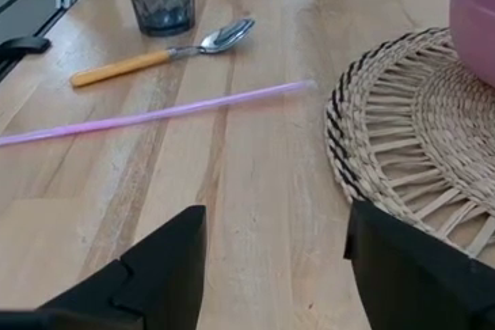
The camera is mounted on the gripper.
Q: Distance from the end of the fingers to the orange handle, please. No need to be exact. Reply in plain English.
A: The orange handle is 35 cm away.
Q: fingertips—the thin pink straw distance? No need to be exact. Reply in plain English.
A: The thin pink straw is 27 cm away.
